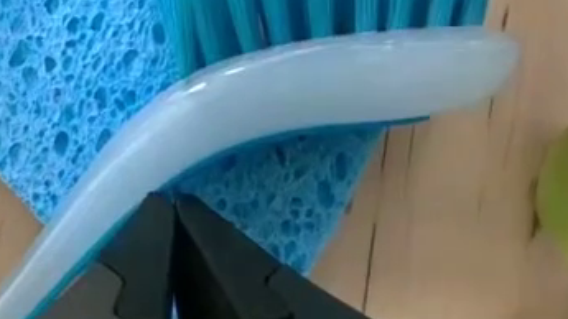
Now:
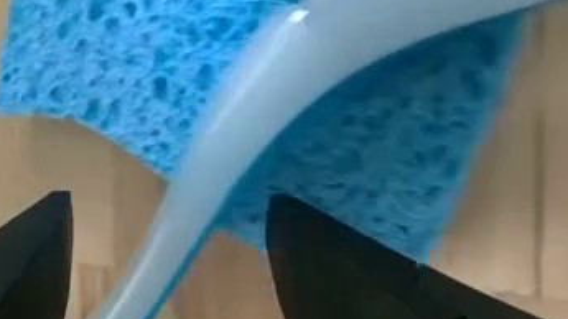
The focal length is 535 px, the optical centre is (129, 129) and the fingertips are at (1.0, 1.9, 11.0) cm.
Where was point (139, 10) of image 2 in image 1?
[57, 67]
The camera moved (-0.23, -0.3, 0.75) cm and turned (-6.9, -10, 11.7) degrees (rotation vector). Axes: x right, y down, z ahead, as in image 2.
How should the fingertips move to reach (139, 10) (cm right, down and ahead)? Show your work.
Same point in image 1: (57, 67)
Lens distortion: small
Corrected for the turn = (57, 67) rotated by (6.9, 10, -11.7) degrees = (132, 8)
Parallax in x = 132 - 139 = -7 px, too small to triangulate
Depth ≈ 11.6 cm
Right of the camera = (x - centre x) * depth / focal length = (139 - 129) * 11.6 / 535 = 0.2 cm
Down from the camera = (y - centre y) * depth / focal length = (10 - 129) * 11.6 / 535 = -2.6 cm
Offset = (right, down, depth) - fingertips = (0.2, -2.6, 11.6) - (1.0, 1.9, 11.0) = (-0.8, -4.5, 0.6) cm
If I closed now, would that point be between the fingertips? no
